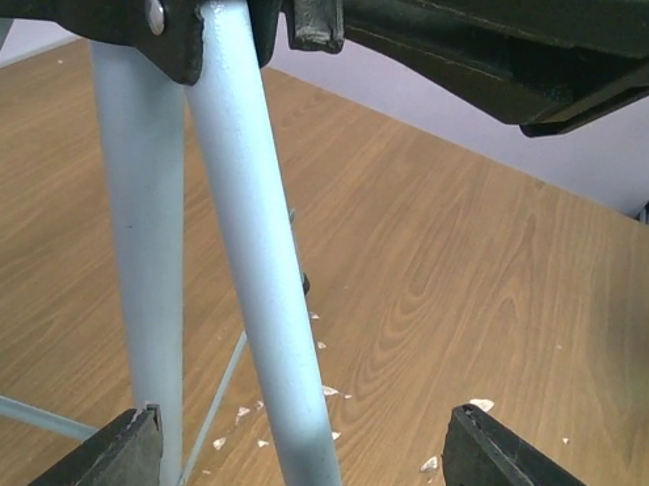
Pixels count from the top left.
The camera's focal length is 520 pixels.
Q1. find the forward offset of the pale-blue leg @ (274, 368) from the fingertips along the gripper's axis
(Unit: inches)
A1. about 0.4 inches

